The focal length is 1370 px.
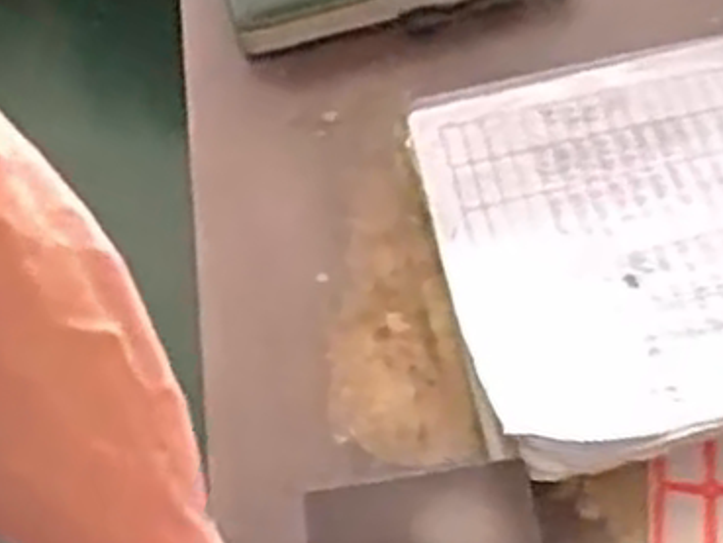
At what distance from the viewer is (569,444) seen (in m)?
0.605

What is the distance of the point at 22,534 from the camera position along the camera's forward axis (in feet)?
1.306

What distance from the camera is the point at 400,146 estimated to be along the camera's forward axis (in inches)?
29.09

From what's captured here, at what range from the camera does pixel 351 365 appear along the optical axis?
0.685 meters

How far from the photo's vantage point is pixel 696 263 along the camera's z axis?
654mm

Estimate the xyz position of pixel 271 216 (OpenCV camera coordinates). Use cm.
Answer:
(-4.8, -3.0, 74.6)

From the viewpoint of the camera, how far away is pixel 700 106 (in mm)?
699

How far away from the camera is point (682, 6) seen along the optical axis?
76.9 cm

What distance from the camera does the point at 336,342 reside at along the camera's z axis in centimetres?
69.5

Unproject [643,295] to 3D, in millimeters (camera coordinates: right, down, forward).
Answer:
(136, 11, 651)

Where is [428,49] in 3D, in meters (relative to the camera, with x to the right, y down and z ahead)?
(0.039, -0.128, 0.786)

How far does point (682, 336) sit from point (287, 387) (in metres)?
0.197

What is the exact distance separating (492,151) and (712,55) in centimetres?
12.9

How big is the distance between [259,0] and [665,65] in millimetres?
243

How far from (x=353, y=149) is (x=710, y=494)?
0.270m

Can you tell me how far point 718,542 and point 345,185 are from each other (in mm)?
274

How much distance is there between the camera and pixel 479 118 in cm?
70.9
